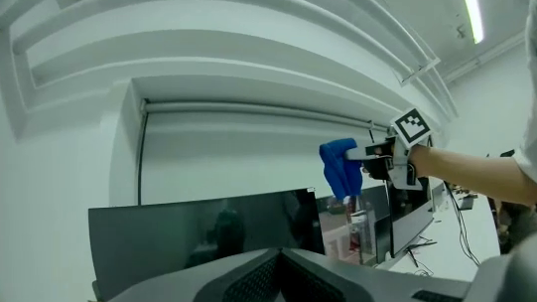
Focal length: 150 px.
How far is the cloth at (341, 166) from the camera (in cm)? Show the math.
Physical size ≈ 14.6 cm
Edge pixels: (335, 140), (349, 197)
Size in pixels = √((349 - 335)² + (197 - 140)²) = 59 px
Distance = focal length · physical size / size in pixels = 150 · 14.6 / 59 = 37.1 cm
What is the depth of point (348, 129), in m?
1.166
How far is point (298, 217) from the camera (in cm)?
40.3
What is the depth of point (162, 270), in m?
0.255
